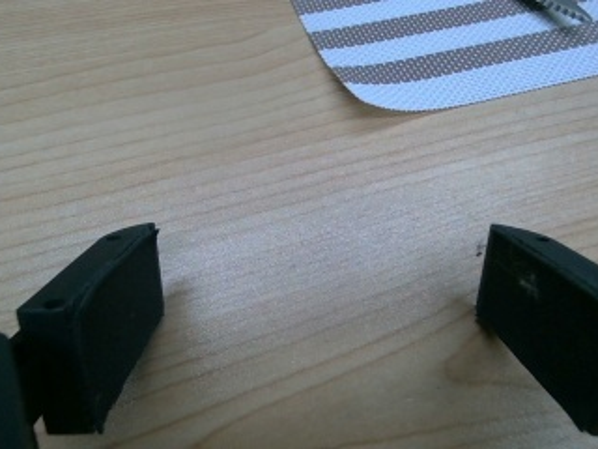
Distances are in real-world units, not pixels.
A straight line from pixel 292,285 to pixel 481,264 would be 51 millimetres long.
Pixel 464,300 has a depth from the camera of 106 millimetres.
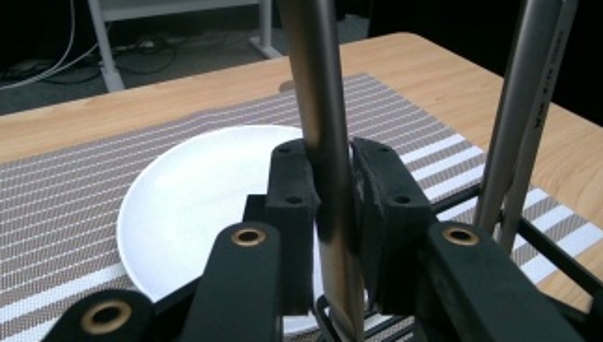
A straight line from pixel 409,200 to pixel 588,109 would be 1233 millimetres long.
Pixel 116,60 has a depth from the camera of 1789 millimetres.
